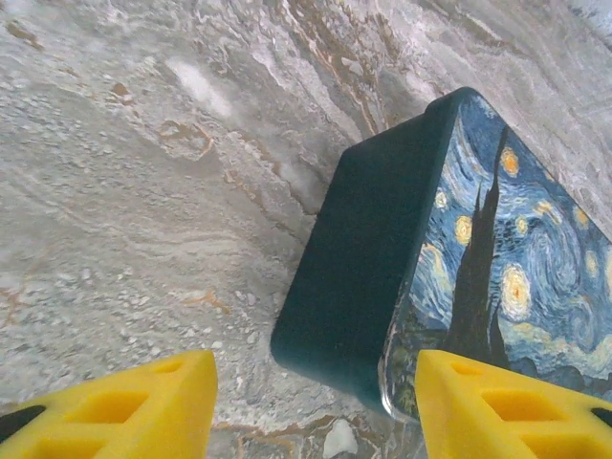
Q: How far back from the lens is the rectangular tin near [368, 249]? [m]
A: The picture puts the rectangular tin near [368, 249] at a depth of 0.14 meters.
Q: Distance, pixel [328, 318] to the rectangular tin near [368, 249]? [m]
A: The estimated distance from the rectangular tin near [368, 249] to pixel [328, 318] is 0.03 meters.
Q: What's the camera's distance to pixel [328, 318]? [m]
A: Pixel [328, 318] lies at roughly 0.14 meters from the camera.
